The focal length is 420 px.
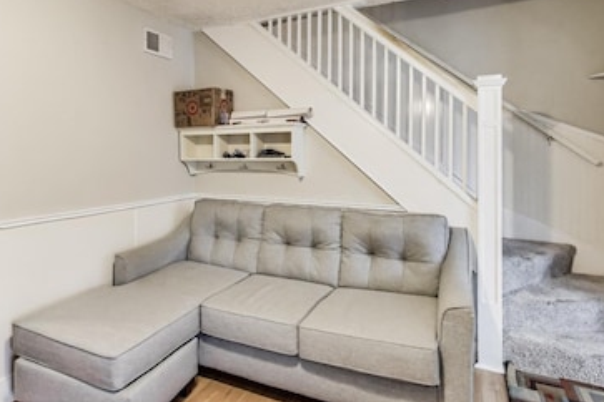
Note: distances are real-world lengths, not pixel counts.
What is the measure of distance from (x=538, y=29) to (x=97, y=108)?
128 inches

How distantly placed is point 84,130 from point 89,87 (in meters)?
0.28

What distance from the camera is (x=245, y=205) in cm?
307

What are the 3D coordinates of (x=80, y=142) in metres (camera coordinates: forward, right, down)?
(2.43, -1.38, -0.37)

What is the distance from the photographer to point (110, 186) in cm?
267

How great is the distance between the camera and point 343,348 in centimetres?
198

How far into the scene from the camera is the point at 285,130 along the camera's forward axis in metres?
3.05

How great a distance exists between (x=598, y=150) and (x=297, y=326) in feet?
8.38

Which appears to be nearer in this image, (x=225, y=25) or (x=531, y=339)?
(x=531, y=339)

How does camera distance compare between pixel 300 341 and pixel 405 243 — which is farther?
pixel 405 243

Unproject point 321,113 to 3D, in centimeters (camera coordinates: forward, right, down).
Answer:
(307, 11, -62)

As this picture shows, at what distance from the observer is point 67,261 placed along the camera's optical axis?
2326mm

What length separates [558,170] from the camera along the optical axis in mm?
3430

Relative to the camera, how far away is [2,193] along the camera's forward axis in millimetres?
1962

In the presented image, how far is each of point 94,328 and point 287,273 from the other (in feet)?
4.22

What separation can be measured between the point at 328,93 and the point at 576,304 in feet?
6.56

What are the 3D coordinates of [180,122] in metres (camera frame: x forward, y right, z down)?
(3.25, -0.98, -0.63)

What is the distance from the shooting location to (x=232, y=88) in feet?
11.0

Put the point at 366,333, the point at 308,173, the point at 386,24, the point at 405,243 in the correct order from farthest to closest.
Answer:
the point at 386,24 → the point at 308,173 → the point at 405,243 → the point at 366,333

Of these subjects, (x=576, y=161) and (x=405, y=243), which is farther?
(x=576, y=161)

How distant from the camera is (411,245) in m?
2.63

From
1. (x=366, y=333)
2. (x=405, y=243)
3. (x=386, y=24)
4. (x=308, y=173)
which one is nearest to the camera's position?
(x=366, y=333)

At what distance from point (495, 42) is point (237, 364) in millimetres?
3082
